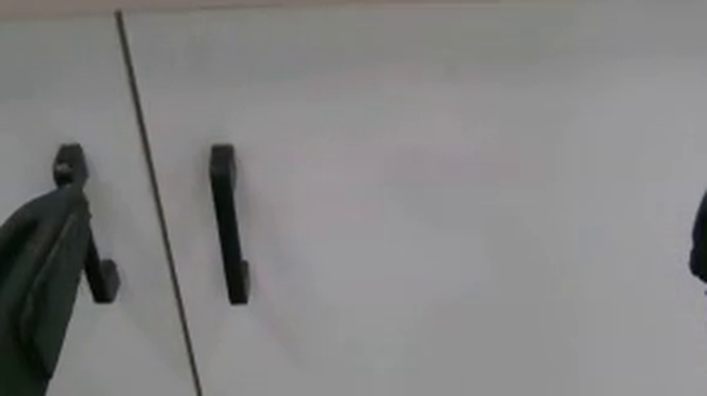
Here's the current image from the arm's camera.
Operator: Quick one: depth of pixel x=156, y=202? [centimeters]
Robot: Roughly 44.7 centimeters.
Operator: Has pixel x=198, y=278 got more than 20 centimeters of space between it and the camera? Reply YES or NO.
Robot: YES.
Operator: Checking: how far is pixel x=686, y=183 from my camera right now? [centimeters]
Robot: Roughly 45.5 centimeters.
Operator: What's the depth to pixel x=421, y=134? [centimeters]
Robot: Roughly 42.5 centimeters.
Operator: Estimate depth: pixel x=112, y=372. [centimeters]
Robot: Roughly 52.9 centimeters.
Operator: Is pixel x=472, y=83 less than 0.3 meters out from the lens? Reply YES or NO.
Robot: NO.
